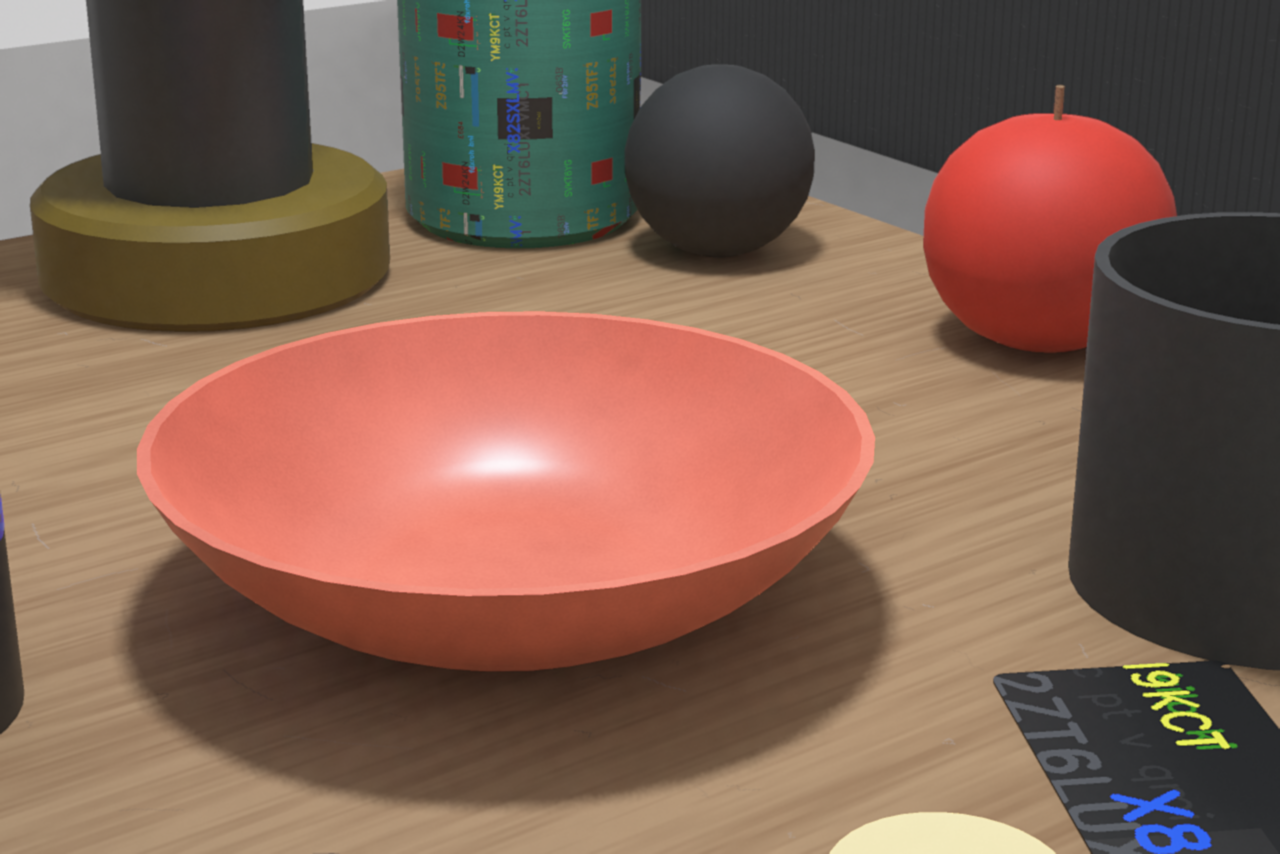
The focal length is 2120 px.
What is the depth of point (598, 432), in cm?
55.6
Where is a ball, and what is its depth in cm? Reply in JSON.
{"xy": [719, 160], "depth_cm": 70.7}
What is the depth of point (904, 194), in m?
3.980
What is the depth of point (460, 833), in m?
0.409
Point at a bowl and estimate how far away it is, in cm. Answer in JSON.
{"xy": [506, 482], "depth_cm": 54.9}
